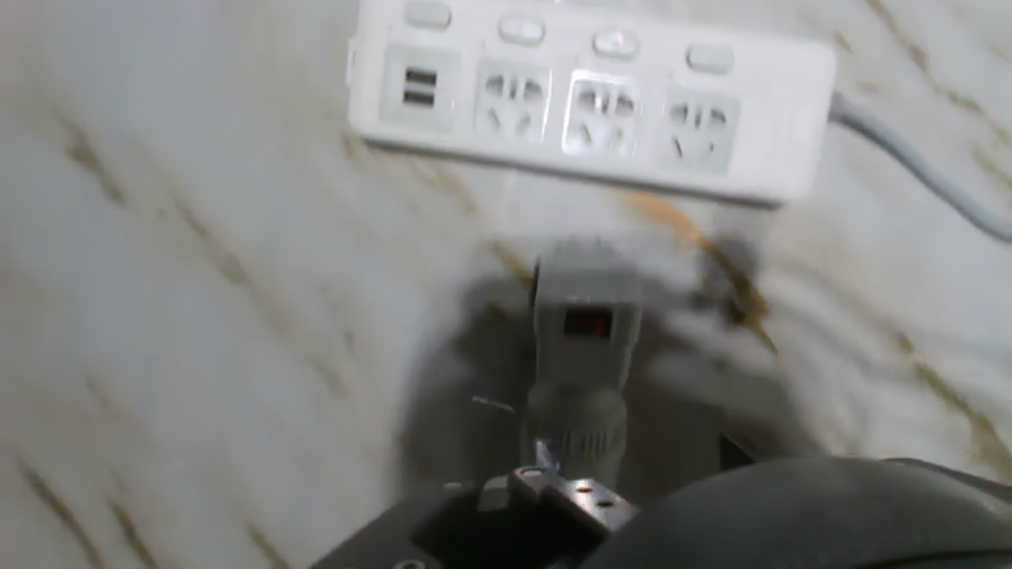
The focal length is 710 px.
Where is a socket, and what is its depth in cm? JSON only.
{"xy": [514, 84], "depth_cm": 31.7}
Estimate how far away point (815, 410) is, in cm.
36.7
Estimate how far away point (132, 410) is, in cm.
37.4
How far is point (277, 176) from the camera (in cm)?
35.6
